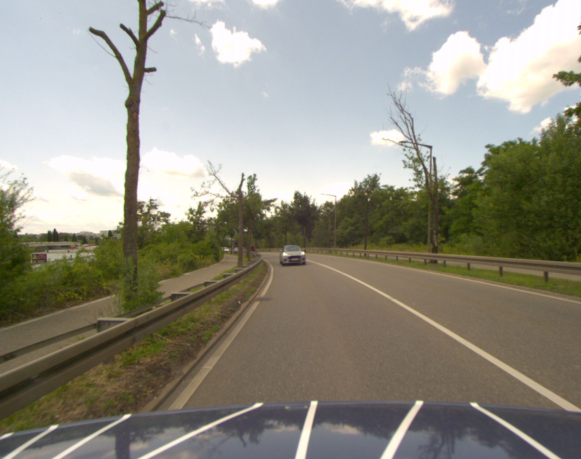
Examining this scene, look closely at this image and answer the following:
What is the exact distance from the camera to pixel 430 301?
9.26m

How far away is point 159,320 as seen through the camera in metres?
4.20

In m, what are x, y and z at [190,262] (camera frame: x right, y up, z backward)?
(-5.46, -1.89, -17.74)

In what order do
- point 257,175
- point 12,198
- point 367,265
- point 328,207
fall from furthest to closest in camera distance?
point 328,207
point 257,175
point 367,265
point 12,198

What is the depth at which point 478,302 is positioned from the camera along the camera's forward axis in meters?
8.99

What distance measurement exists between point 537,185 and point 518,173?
1119 millimetres

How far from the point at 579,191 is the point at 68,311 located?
65.6 feet

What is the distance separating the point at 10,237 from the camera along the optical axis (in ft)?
22.2

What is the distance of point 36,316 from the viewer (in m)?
7.11

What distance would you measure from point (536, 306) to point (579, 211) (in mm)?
9423

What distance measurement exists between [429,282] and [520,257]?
630 centimetres

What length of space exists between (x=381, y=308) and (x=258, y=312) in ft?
11.3

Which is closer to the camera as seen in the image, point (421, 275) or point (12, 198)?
point (12, 198)

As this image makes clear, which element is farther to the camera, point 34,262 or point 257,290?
point 257,290

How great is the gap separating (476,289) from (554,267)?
266 inches

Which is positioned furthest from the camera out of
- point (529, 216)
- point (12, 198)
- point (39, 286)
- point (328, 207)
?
point (328, 207)

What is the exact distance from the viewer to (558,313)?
22.9 ft

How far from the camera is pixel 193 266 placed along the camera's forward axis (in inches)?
762

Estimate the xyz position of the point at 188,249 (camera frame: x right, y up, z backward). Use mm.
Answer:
(-7478, -1552, -23843)

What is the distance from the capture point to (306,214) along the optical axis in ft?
166

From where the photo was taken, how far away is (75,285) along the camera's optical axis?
8751mm

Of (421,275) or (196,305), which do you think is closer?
(196,305)

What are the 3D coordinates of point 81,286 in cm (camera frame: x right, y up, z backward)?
(-561, -157, -887)
